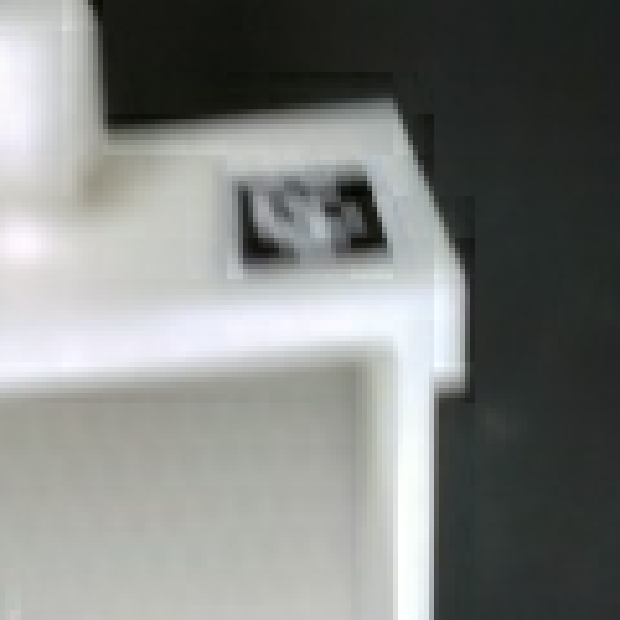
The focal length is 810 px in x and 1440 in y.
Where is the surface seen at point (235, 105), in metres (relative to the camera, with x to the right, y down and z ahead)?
(-0.017, -0.027, 0.188)

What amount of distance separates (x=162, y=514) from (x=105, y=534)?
0.011 meters

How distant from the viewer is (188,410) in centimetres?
15.2

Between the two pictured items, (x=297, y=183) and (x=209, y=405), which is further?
(x=209, y=405)

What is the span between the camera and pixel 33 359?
0.095m

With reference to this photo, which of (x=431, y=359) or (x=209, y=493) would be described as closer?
(x=431, y=359)

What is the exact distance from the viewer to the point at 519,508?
0.221 m

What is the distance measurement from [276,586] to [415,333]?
71mm

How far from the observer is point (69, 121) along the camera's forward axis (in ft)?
0.342

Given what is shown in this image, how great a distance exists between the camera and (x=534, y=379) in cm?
21.2

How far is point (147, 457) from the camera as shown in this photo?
0.153 meters

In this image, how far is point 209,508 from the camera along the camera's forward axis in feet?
0.516

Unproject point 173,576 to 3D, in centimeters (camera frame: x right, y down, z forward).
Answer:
(-2.7, 2.9, 16.0)

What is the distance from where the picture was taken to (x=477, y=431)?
214 millimetres

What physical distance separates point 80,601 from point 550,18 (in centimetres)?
12.6

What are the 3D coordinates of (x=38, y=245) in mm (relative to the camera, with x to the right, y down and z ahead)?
(-36, -5, 106)

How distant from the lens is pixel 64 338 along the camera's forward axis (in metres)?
0.096

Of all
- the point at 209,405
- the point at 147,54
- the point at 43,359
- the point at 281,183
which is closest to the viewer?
the point at 43,359

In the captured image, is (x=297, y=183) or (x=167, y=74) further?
(x=167, y=74)

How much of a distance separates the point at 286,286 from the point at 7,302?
0.112 feet

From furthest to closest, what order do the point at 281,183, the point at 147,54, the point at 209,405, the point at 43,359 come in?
the point at 147,54
the point at 209,405
the point at 281,183
the point at 43,359
